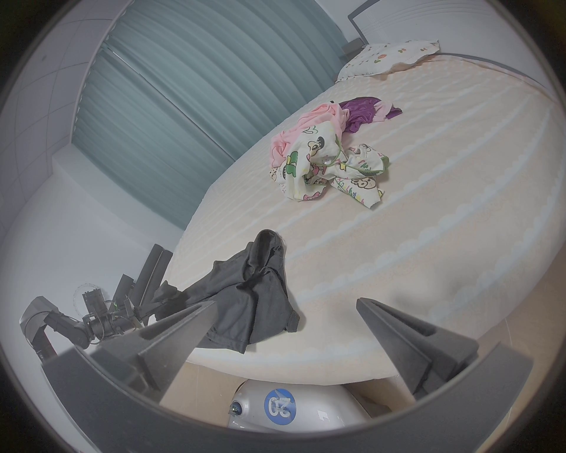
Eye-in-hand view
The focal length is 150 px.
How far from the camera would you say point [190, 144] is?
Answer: 56.4 inches
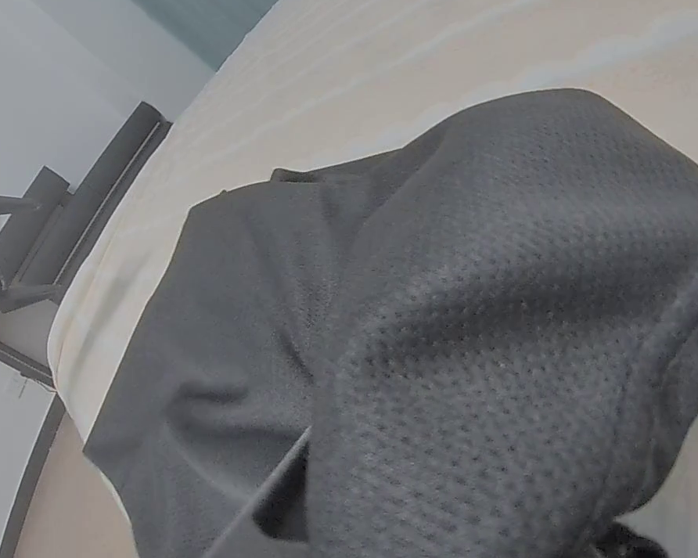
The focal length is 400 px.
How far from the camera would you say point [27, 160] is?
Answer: 71.3 inches
